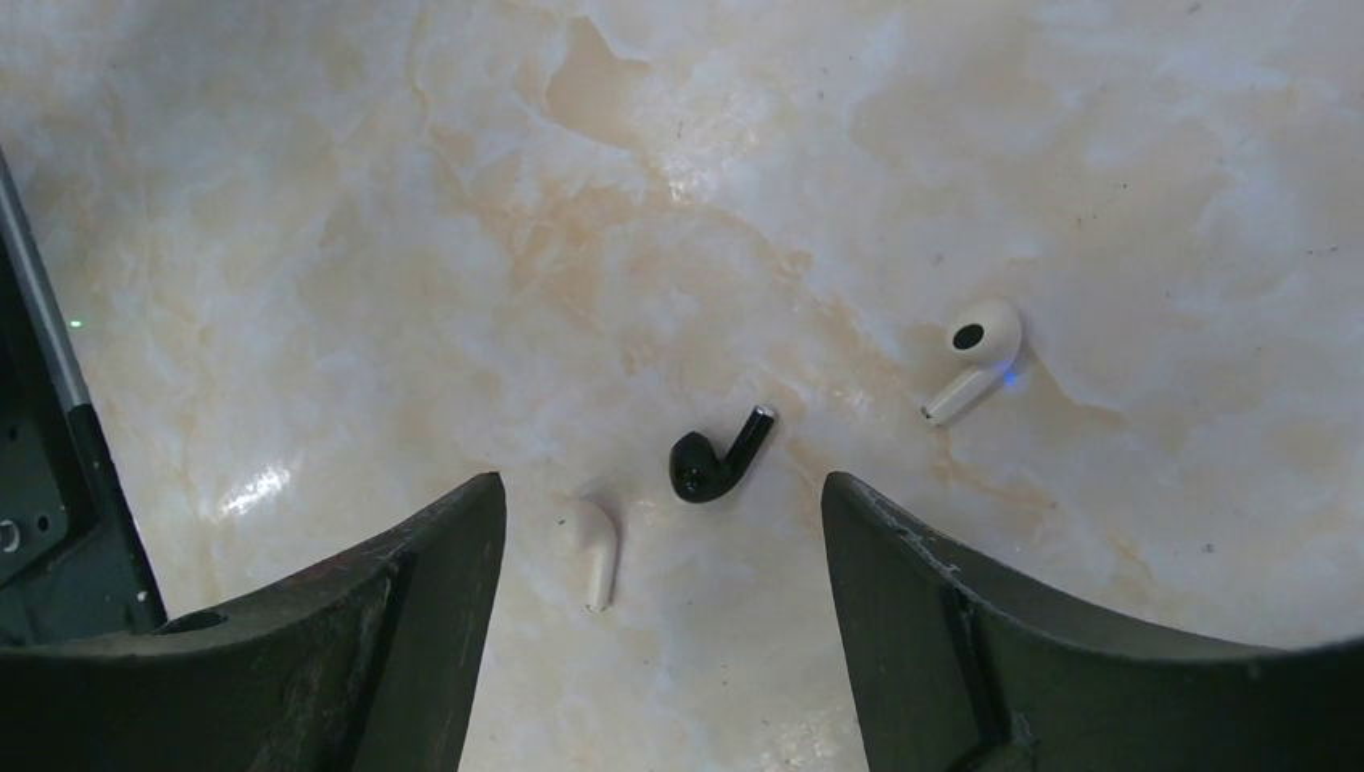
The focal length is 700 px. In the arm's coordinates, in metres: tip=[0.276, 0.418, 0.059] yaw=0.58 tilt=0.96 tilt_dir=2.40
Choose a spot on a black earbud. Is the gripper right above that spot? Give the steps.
Black earbud: at (703, 473)
Where the gripper would land: (706, 476)
Error right in the image ≈ -0.001 m
Error up in the image ≈ 0.001 m
Image right, in the arm's axes = (cos(yaw), sin(yaw)) = (cos(0.58), sin(0.58)) = (0.836, 0.548)
Image up, in the arm's axes = (-sin(yaw), cos(yaw)) = (-0.548, 0.836)
Move = error right × image right + error up × image up = -0.001 × (0.836, 0.548) + 0.001 × (-0.548, 0.836) = (-0.001, 0.000) m
New position = tip + move = (0.276, 0.418) + (-0.001, 0.000) = (0.275, 0.418) m
Distance to move = √((-0.001)² + 0.000²) = 0.001 m
Lined up (within 0.02 m)? 0.001 < 0.02, so yes
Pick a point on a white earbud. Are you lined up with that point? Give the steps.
White earbud: at (986, 328)
Where the gripper would land: (706, 476)
Error right in the image ≈ 0.066 m
Error up in the image ≈ 0.035 m
Image right, in the arm's axes = (cos(yaw), sin(yaw)) = (cos(0.58), sin(0.58)) = (0.836, 0.548)
Image up, in the arm's axes = (-sin(yaw), cos(yaw)) = (-0.548, 0.836)
Move = error right × image right + error up × image up = 0.066 × (0.836, 0.548) + 0.035 × (-0.548, 0.836) = (0.036, 0.065) m
New position = tip + move = (0.276, 0.418) + (0.036, 0.065) = (0.312, 0.483) m
Distance to move = √(0.036² + 0.065²) = 0.074 m
Lined up (within 0.02 m)? 0.074 ≥ 0.02, so no
